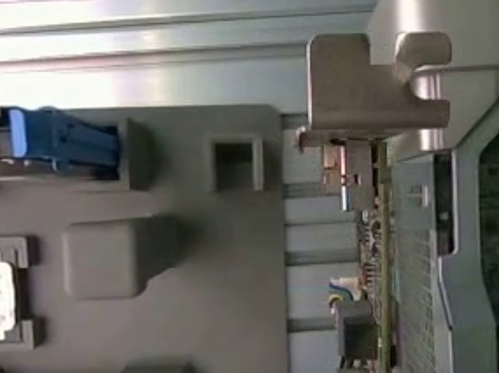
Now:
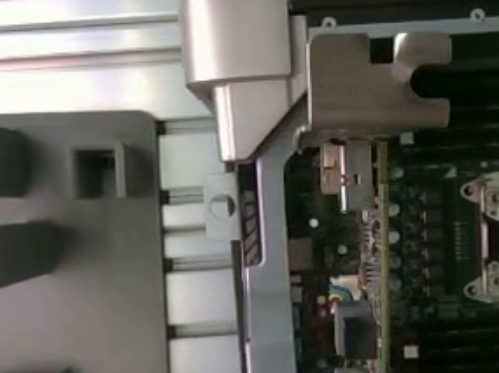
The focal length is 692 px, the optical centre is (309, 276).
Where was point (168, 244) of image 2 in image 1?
[290, 238]
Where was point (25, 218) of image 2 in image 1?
[150, 211]
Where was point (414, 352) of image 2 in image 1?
out of view
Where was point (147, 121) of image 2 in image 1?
[274, 115]
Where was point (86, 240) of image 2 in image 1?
[209, 235]
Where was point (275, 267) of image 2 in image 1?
[467, 256]
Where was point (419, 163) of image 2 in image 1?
out of view
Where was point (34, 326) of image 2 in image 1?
[155, 320]
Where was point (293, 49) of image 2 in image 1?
out of view
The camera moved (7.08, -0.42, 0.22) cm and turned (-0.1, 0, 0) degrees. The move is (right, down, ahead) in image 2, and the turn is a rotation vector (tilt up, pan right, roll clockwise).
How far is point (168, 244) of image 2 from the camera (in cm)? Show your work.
In image 1: (290, 238)
Lens distortion: small
With the camera's turn undone = (290, 238) rotated by (0.1, 0, 0) degrees = (290, 237)
Disparity in x = 290 - 168 = 122 px
Pixels from centre = 290 - 309 = -19 px
Depth = (focal length * move right - pixels from centre * move ahead) / disparity = (692 * 7.08 - (-19) * 0.22) / 122 = (4899.36 - (-4.18)) / 122 = 4903.54 / 122 = 40.2 cm
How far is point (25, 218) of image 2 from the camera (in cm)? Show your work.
In image 1: (150, 211)
Lens distortion: small
With the camera's turn undone = (150, 211) rotated by (0.1, 0, 0) degrees = (150, 210)
Disparity in x = 150 - 25 = 125 px
Pixels from centre = 150 - 309 = -159 px
Depth = (focal length * move right - pixels from centre * move ahead) / disparity = (692 * 7.08 - (-159) * 0.22) / 125 = (4899.36 - (-34.98)) / 125 = 4934.34 / 125 = 39.5 cm
